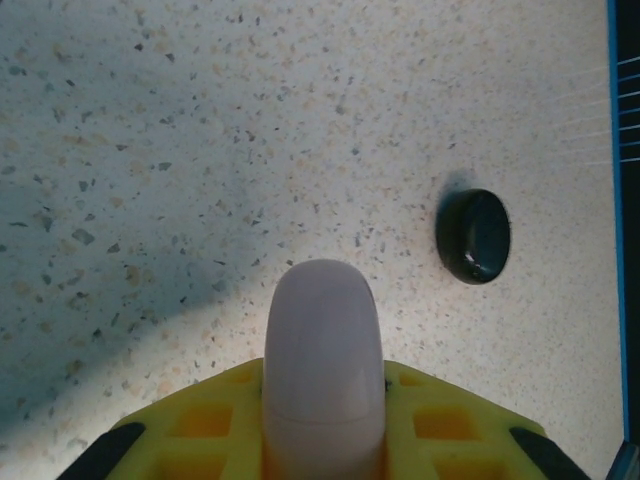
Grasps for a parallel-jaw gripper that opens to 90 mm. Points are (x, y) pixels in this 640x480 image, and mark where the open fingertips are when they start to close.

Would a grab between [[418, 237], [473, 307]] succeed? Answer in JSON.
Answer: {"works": false, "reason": "slips"}

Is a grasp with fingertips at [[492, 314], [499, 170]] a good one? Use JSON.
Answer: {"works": false, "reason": "misses"}

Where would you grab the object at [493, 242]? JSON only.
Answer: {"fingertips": [[463, 303], [465, 169]]}

